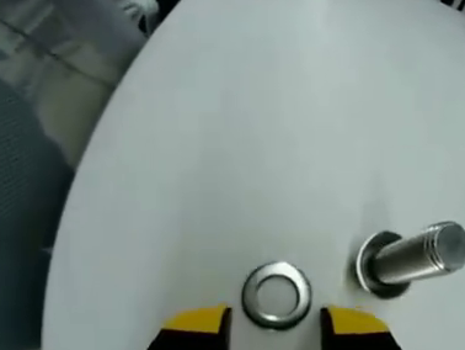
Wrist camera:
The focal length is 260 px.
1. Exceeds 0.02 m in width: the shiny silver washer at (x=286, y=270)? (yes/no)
yes
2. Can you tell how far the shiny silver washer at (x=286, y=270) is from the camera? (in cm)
13.2
